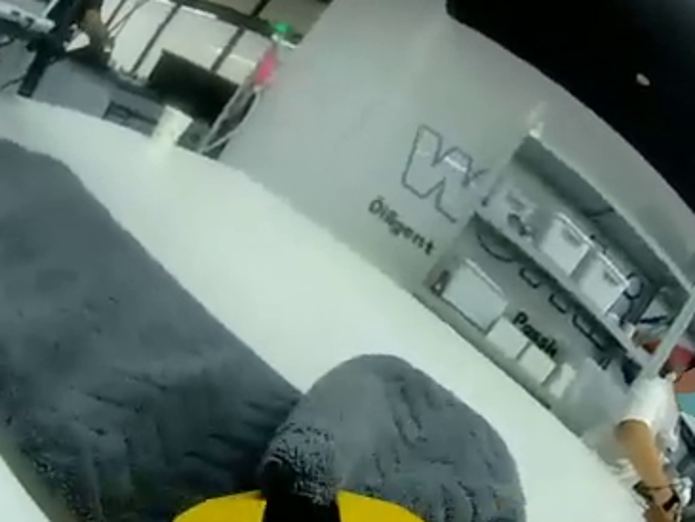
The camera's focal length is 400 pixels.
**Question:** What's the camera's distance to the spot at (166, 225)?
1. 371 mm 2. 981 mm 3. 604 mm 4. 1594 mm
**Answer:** 1. 371 mm

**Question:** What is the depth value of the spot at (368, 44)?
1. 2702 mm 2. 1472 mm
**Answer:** 1. 2702 mm

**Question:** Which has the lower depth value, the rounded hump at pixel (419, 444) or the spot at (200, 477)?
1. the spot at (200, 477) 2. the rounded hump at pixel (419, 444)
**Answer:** 1. the spot at (200, 477)

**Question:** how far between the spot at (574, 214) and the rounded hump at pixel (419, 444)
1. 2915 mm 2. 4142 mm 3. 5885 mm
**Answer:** 1. 2915 mm

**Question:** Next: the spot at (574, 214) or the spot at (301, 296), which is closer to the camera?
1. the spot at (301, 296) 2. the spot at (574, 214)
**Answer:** 1. the spot at (301, 296)

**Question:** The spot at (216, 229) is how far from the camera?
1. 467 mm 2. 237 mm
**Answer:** 1. 467 mm

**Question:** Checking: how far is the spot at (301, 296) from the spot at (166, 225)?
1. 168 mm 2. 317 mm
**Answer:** 1. 168 mm

